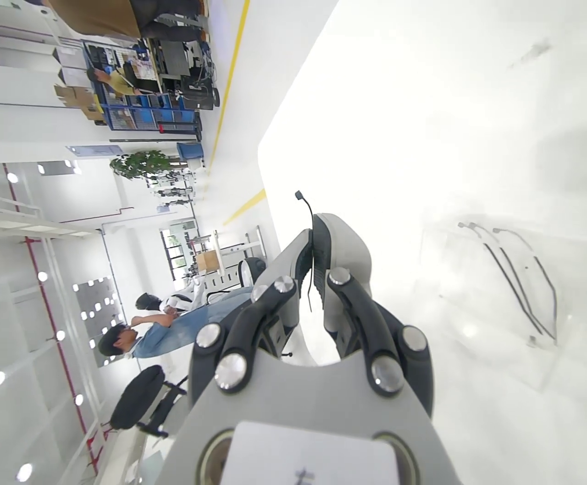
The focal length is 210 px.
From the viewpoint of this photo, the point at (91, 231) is 5073 mm away.
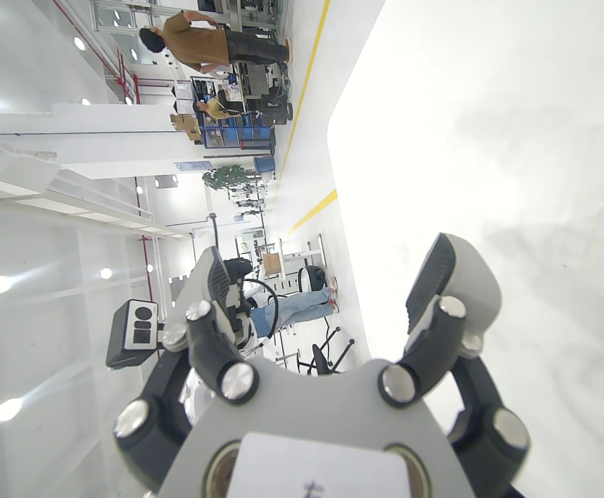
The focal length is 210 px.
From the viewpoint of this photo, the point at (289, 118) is 3499 mm away.
